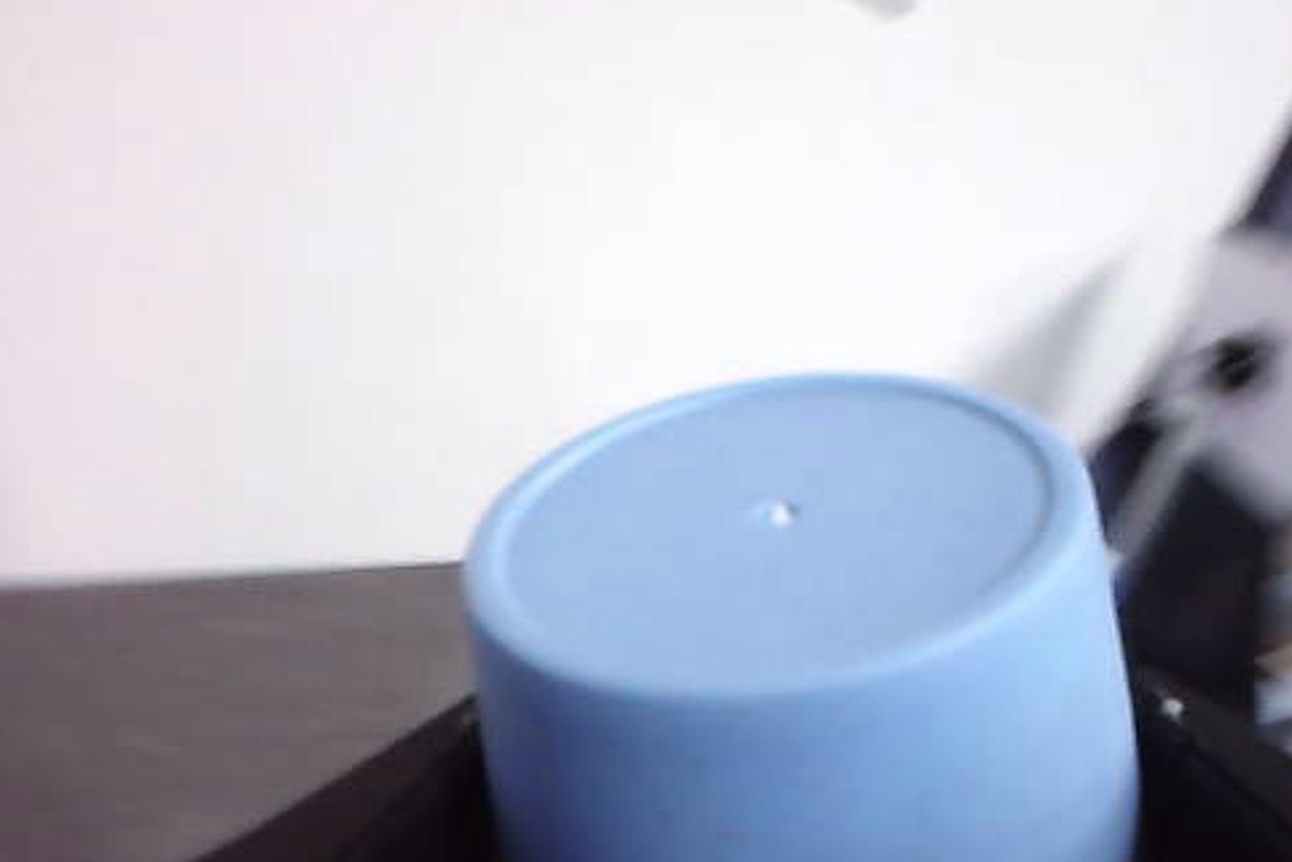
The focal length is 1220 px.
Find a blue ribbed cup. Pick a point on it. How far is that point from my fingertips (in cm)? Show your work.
Where the fingertips would meet: pixel (822, 715), depth: about 13.3 cm
Blue ribbed cup: pixel (782, 562), depth: about 9.9 cm
Forward = object depth - fingertip depth = 9.9 - 13.3 = -3.4 cm
Right of the fingertips: about -0.3 cm
Down from the fingertips: about -1.9 cm
Total distance = sqrt(forward^2 + right^2 + down^2) = sqrt((-3.4)^2 + (-0.3)^2 + (-1.9)^2) = 3.9 cm
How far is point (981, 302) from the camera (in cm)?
107.1
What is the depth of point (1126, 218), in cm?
115.0
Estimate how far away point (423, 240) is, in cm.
69.6
